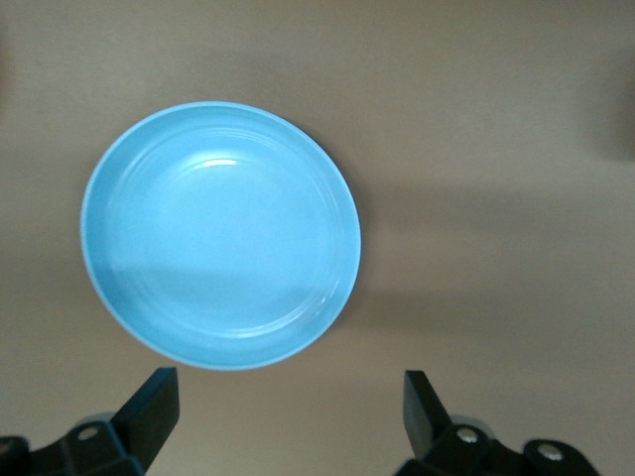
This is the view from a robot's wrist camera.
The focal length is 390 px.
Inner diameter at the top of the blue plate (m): 0.19
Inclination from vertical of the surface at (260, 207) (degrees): 89
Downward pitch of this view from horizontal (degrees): 76
